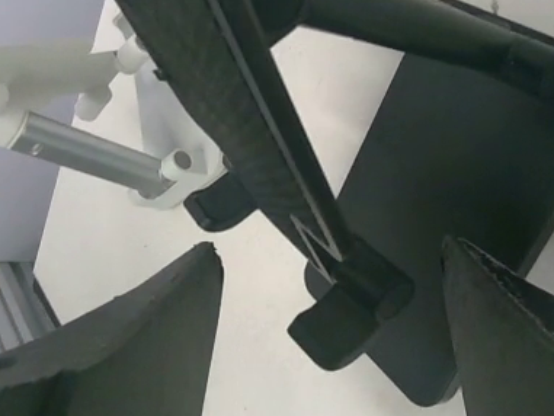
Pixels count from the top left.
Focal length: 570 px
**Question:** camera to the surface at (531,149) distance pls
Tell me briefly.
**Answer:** The depth is 15.2 centimeters.

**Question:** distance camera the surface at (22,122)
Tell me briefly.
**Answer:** The depth is 23.2 centimeters.

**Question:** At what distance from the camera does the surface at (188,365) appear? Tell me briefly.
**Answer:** Approximately 11.9 centimeters.

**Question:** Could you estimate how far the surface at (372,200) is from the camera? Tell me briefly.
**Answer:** 19.5 centimeters.

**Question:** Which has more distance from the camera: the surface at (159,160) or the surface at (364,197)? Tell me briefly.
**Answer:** The surface at (159,160) lies farther out.

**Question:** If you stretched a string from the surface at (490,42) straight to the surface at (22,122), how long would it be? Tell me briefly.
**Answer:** I'd say 18.2 centimeters.

